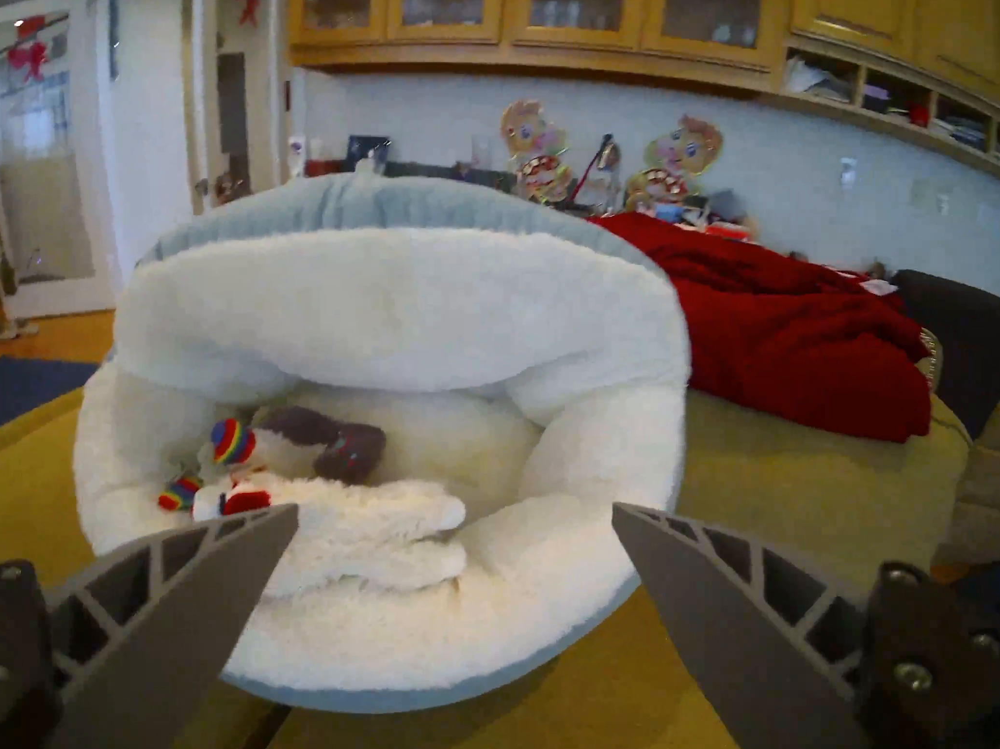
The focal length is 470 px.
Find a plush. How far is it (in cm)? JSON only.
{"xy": [505, 339], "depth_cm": 35.5}
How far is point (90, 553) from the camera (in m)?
0.428
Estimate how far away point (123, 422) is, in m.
0.358
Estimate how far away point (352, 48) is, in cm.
160.2
